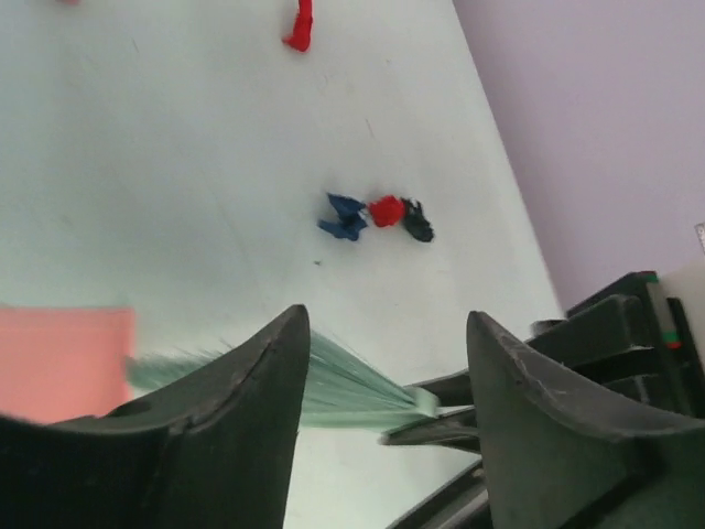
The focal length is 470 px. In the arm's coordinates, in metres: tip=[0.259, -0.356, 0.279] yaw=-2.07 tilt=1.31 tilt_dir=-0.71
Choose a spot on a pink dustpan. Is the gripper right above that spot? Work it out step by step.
Pink dustpan: pixel (28, 363)
Going straight down, the gripper lands at: (172, 392)
Gap right in the picture: about -0.090 m
Gap up in the picture: about 0.013 m
Picture right, in the arm's axes = (cos(yaw), sin(yaw)) = (cos(-2.07), sin(-2.07)) = (-0.479, -0.878)
Picture up, in the arm's axes = (-sin(yaw), cos(yaw)) = (0.878, -0.479)
Move = gap right * picture right + gap up * picture up = -0.090 * (-0.479, -0.878) + 0.013 * (0.878, -0.479) = (0.055, 0.073) m
Goal = tip + move = (0.259, -0.356) + (0.055, 0.073) = (0.314, -0.283) m
Distance to move = sqrt(0.055^2 + 0.073^2) = 0.091 m
Lined up (within 0.02 m)? 0.091 >= 0.02, so no
